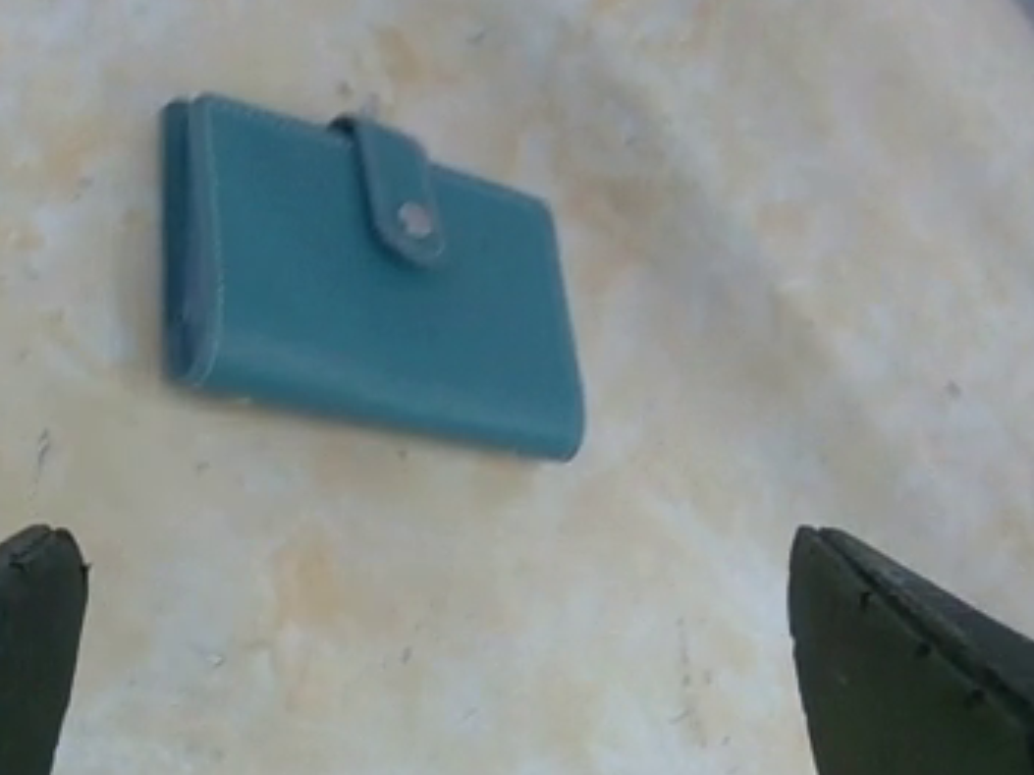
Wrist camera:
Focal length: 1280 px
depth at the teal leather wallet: 28.6 cm
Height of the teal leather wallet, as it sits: 2.3 cm
